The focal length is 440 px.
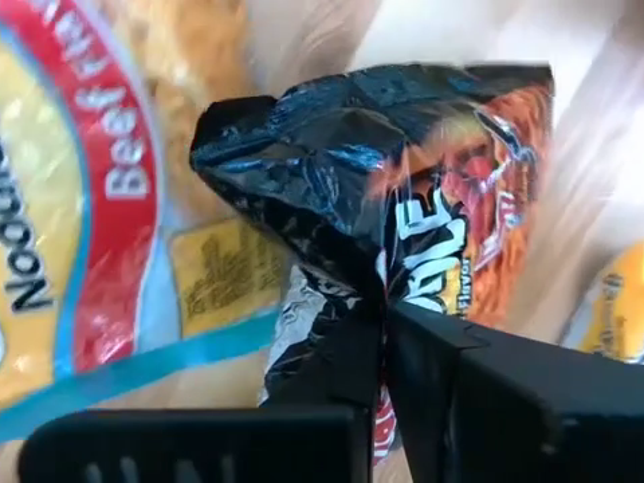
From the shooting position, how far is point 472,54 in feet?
0.523

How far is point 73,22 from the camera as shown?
0.088m

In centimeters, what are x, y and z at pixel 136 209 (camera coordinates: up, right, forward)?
(0.8, -4.5, 10.7)

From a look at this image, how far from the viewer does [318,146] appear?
10.2 cm

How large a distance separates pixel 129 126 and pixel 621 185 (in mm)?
206

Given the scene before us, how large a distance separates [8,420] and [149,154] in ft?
0.253

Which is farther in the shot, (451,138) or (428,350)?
(451,138)

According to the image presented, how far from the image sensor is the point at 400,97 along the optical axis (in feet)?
0.383

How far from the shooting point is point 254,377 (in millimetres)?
168

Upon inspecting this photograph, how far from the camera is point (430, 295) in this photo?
0.110 m

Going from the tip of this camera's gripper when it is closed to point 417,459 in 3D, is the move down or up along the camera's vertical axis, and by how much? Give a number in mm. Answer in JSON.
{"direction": "down", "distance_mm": 18}

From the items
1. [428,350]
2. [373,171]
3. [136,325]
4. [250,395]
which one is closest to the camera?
[428,350]

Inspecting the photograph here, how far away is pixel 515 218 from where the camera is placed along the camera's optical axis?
133 millimetres

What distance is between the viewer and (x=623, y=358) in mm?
171

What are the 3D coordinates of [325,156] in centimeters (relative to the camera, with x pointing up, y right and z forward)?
(1.9, 0.1, 10.0)

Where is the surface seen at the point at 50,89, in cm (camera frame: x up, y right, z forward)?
(3.1, -5.5, 9.0)

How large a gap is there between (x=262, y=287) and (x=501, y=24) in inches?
5.12

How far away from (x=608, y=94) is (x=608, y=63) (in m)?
0.012

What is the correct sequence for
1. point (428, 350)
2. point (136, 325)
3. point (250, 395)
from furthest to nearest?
1. point (250, 395)
2. point (136, 325)
3. point (428, 350)

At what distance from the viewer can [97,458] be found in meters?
0.036

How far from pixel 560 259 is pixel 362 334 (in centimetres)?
15.4

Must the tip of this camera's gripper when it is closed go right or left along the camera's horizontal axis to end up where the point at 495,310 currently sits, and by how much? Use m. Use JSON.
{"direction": "right", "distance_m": 0.042}

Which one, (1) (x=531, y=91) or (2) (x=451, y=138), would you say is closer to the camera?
(2) (x=451, y=138)

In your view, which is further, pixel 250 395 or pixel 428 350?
pixel 250 395

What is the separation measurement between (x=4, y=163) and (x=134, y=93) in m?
0.030

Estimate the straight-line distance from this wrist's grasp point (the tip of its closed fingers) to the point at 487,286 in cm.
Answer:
4.0

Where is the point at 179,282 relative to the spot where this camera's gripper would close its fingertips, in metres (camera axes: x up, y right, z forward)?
(0.009, -0.053, 0.011)
